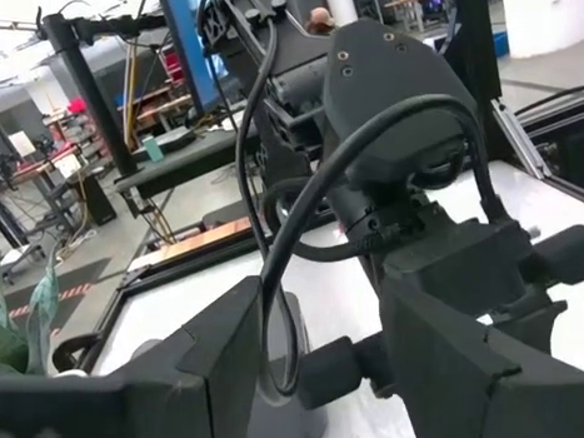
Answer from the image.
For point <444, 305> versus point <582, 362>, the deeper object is point <582, 362>.
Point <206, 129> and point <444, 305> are 117.0 cm apart.
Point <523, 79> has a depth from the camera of 340.6 cm.
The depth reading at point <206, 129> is 118.7 cm.
